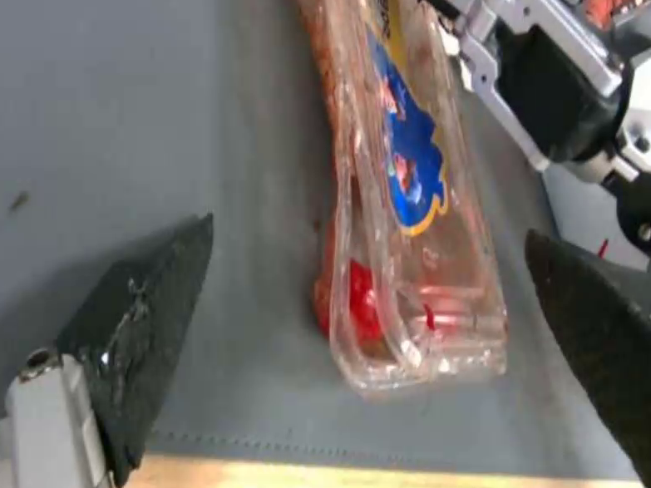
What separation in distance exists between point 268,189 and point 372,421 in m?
0.08

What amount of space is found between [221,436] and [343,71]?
0.320 feet

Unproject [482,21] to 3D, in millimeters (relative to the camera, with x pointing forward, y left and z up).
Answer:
(162, -64, 68)

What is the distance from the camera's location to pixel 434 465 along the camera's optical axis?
0.18 meters

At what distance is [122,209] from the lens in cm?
11.2

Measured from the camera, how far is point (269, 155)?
0.16 m

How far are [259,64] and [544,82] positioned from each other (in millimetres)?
115

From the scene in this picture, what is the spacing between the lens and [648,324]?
3.08 inches

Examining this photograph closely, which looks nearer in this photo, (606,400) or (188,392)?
(606,400)

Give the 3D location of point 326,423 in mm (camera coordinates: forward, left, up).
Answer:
(142, 0, -47)

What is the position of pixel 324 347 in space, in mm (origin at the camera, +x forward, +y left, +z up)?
(150, 0, -29)

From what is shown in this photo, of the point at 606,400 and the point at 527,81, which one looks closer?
the point at 606,400

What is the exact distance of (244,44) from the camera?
0.16 metres

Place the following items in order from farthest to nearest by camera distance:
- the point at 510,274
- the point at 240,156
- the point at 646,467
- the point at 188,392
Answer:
the point at 510,274 → the point at 240,156 → the point at 188,392 → the point at 646,467

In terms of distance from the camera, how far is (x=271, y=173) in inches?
6.09

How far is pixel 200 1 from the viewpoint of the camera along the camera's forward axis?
0.15 metres

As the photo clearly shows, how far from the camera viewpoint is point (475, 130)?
332 mm

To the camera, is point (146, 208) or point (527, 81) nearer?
point (146, 208)

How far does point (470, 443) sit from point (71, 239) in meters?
0.19

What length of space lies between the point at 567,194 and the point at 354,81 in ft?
1.17

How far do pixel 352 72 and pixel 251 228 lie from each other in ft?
0.18

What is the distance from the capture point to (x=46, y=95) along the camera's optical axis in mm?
106

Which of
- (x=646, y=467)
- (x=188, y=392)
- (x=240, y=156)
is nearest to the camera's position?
(x=646, y=467)
